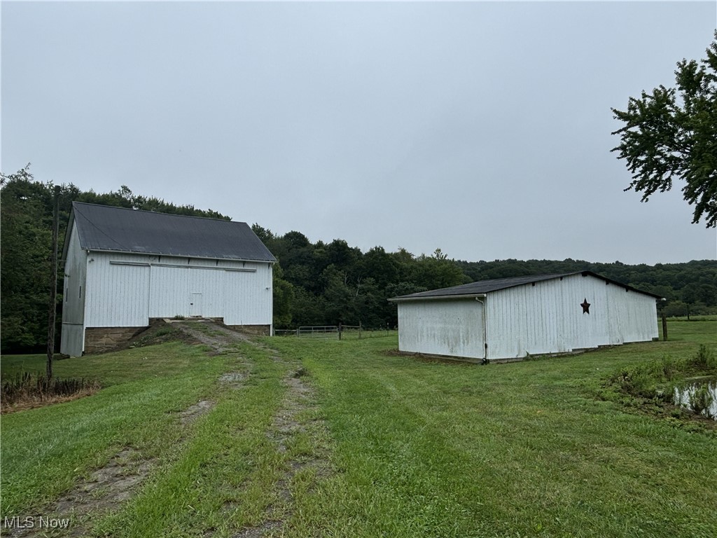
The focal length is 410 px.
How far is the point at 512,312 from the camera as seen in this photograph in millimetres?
13570

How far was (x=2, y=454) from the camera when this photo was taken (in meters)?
4.26

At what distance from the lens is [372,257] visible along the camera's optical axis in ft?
188

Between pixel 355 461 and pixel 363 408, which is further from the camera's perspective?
pixel 363 408

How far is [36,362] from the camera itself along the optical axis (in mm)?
18672

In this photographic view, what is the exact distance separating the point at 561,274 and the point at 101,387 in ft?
47.4

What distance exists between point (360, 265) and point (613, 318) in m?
43.3

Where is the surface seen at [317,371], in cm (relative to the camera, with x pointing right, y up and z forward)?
(-100, -250, 1002)

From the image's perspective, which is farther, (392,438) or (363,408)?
(363,408)

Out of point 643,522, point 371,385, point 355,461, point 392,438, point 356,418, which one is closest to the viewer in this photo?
point 643,522

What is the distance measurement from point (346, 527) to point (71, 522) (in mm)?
1960

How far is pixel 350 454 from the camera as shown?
4.19 metres

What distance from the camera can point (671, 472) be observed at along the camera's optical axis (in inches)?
151

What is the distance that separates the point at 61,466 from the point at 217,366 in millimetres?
6672

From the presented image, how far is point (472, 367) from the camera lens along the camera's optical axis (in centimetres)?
1195

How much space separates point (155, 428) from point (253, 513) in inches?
103

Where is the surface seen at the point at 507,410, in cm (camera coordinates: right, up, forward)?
(228, -215, 627)

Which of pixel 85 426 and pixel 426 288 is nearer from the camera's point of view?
pixel 85 426

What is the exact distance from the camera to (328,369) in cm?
1058

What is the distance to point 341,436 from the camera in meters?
4.81

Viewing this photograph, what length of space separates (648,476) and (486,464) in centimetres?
142

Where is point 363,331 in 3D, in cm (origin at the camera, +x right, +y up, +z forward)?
(40, -556, 3644)

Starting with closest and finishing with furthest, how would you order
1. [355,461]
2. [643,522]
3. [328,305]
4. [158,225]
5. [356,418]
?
[643,522] < [355,461] < [356,418] < [158,225] < [328,305]
